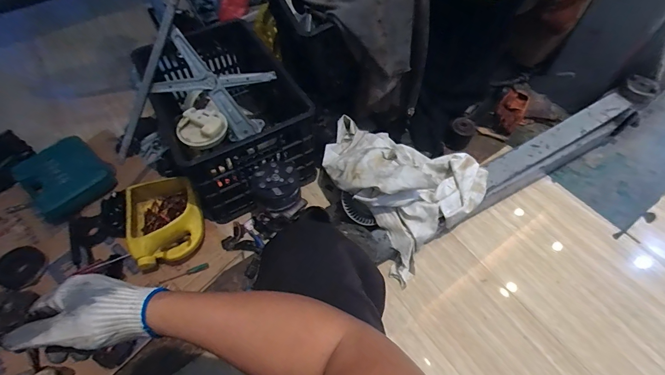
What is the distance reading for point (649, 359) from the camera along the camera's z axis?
785mm

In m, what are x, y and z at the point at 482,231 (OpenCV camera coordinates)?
(0.434, 0.126, 0.967)

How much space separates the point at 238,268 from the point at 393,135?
642mm

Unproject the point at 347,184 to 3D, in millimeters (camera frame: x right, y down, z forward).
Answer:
(39, -6, 847)

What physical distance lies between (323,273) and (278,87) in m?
0.88

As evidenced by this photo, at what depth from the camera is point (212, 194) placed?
84.3cm

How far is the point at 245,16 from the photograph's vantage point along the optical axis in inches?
54.81

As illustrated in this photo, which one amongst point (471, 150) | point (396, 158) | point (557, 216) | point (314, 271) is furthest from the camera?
point (471, 150)

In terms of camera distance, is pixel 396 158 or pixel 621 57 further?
pixel 621 57

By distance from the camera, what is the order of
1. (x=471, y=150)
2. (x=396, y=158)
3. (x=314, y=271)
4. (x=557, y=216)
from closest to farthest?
1. (x=314, y=271)
2. (x=396, y=158)
3. (x=557, y=216)
4. (x=471, y=150)

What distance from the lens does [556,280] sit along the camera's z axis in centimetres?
88.5

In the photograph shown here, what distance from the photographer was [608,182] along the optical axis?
1055mm

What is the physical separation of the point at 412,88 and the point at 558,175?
0.55 meters

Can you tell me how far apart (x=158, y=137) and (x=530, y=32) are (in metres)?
1.26

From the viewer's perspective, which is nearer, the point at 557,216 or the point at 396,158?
the point at 396,158

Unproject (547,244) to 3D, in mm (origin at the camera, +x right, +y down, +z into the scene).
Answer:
(598, 159, 932)

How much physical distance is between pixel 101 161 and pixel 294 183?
1.847 feet

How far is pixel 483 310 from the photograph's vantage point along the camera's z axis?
0.83 m

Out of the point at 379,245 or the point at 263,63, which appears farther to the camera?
the point at 263,63

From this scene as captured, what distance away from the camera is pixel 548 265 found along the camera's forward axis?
0.91m

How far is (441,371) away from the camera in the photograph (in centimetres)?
75.3

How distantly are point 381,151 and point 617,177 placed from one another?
2.643 ft

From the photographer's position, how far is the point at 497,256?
0.92 m
